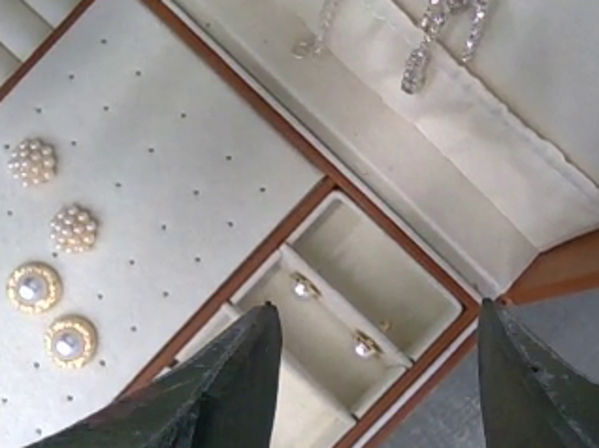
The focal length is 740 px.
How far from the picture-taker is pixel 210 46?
230 millimetres

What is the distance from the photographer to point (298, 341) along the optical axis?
237mm

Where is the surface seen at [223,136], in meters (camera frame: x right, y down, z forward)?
(-0.023, -0.027, 0.230)

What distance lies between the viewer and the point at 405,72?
191 mm

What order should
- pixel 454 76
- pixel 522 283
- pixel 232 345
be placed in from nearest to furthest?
pixel 232 345 → pixel 454 76 → pixel 522 283

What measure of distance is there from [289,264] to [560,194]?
88mm

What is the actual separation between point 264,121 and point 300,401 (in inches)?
3.51

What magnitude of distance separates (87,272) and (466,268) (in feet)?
0.38

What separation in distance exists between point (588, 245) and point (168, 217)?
4.91 inches

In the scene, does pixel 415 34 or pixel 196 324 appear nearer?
pixel 415 34

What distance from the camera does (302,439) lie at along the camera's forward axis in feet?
0.77

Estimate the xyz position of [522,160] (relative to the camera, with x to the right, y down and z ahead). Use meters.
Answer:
(0.057, -0.016, 0.183)

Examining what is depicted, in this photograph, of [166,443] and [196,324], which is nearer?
[166,443]

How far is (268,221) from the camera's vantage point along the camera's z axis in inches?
9.01

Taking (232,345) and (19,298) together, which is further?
(19,298)

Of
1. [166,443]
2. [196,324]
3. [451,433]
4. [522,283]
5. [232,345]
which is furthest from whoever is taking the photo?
[451,433]

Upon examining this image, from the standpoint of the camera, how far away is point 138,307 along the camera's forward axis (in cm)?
23.5

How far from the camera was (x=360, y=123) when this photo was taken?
22.5cm

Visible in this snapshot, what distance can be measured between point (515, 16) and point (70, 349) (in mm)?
166

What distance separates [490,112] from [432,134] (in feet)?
0.14

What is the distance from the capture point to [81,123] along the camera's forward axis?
236 mm

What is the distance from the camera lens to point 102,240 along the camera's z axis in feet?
0.77

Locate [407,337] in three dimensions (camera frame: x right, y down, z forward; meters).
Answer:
(0.034, 0.036, 0.230)
